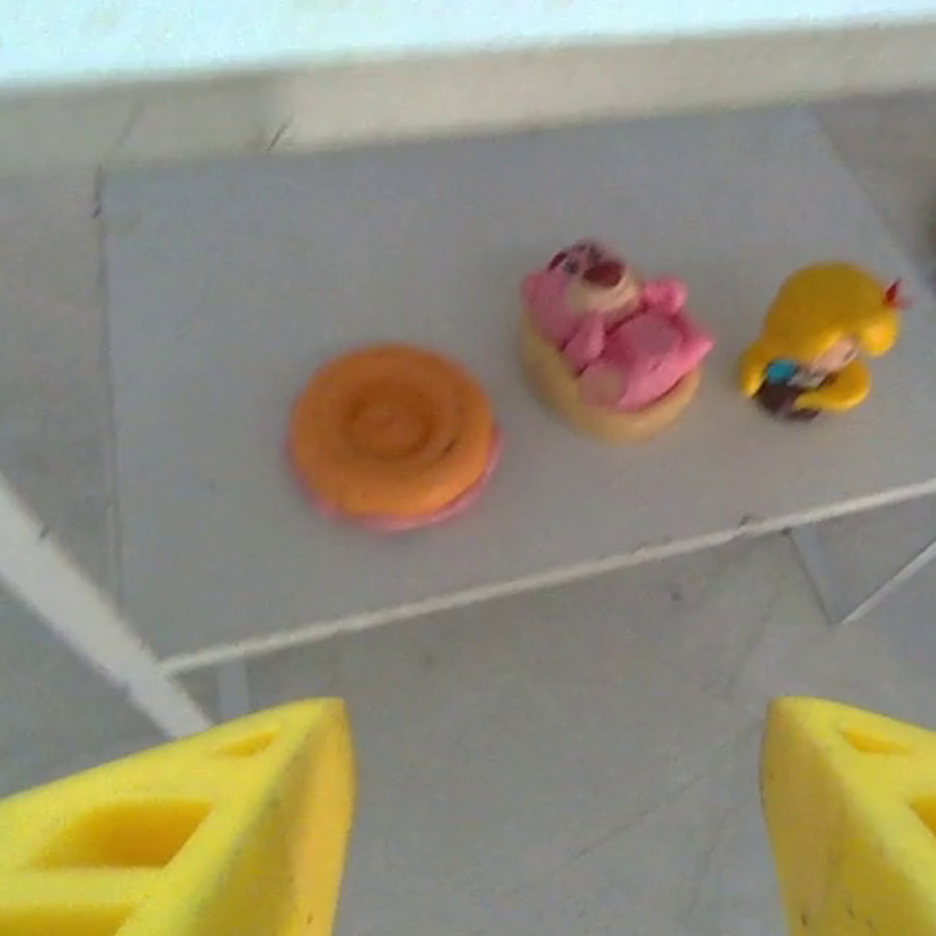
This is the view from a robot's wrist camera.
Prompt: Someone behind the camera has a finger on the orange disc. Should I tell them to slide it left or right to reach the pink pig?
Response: right

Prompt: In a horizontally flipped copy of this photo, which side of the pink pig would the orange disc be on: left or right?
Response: right

